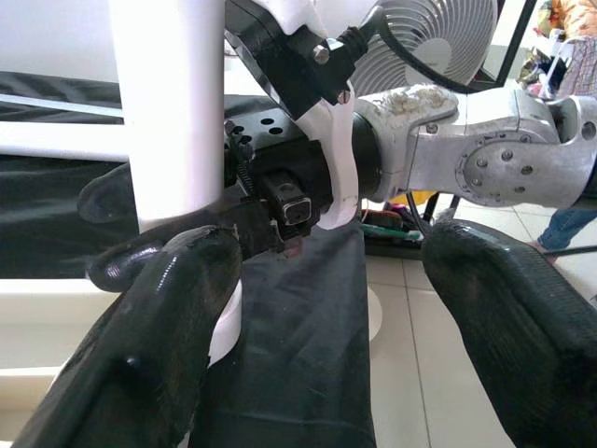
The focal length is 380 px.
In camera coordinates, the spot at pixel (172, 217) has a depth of 15.8 cm.
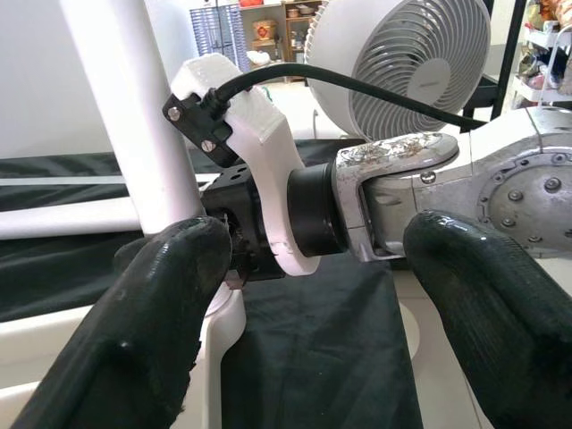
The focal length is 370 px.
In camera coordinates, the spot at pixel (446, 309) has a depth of 8.2 cm.
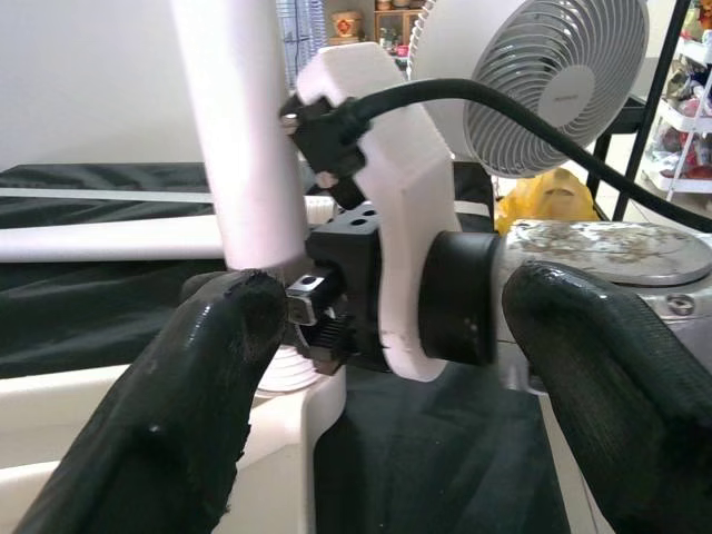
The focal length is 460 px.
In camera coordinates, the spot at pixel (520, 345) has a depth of 9.6 cm.
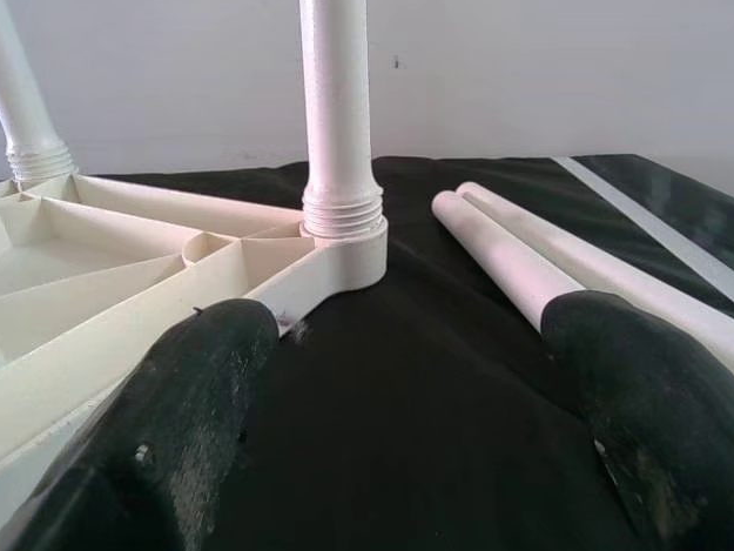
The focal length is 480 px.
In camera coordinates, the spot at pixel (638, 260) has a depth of 33.6 cm.
